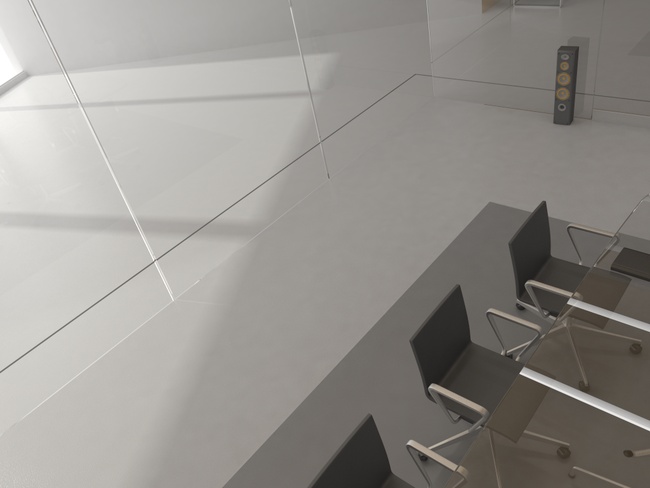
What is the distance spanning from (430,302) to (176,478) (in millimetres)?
1903

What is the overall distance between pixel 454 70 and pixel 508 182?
1.79 meters

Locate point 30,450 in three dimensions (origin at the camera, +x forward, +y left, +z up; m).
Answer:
(3.45, 1.81, -1.26)

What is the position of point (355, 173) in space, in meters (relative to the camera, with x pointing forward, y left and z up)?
(5.34, -0.29, 0.67)

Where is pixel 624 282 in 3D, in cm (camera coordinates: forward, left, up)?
(264, -141, -18)

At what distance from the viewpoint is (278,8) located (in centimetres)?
431

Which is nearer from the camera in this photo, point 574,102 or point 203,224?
point 203,224

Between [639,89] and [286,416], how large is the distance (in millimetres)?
4056

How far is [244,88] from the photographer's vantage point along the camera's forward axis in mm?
4274

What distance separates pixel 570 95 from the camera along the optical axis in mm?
5100

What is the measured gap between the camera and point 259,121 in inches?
176

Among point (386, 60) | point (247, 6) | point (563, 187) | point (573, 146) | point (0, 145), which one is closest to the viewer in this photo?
point (0, 145)

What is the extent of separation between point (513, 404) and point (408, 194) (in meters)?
2.84

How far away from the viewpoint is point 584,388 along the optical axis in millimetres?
2238

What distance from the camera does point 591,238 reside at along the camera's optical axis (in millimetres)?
3986

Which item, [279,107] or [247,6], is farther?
[279,107]

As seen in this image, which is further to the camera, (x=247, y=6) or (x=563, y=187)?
(x=563, y=187)

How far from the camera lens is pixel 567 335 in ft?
8.07

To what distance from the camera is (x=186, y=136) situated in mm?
4010

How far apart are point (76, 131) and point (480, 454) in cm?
287

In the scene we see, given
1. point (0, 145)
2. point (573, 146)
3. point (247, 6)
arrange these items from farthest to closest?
point (573, 146), point (247, 6), point (0, 145)

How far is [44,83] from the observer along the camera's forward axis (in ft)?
10.5

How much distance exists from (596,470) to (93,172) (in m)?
3.15
